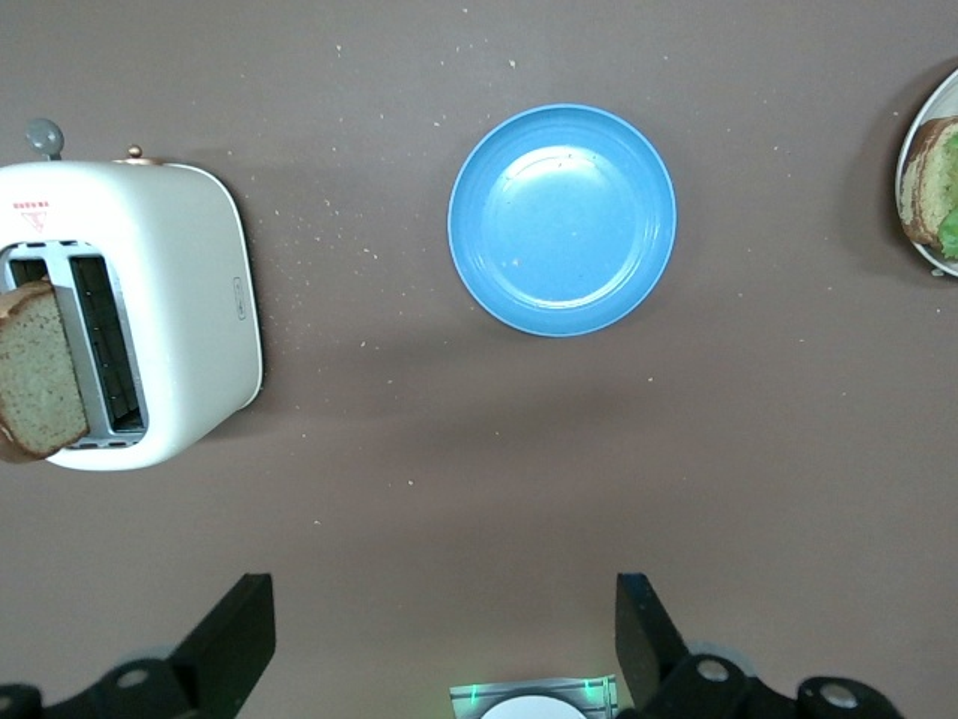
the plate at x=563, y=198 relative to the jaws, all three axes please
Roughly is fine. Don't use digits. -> Eighty millimetres to the right, one hundred seventy-nine millimetres up and three hundred sixty-nine millimetres forward.
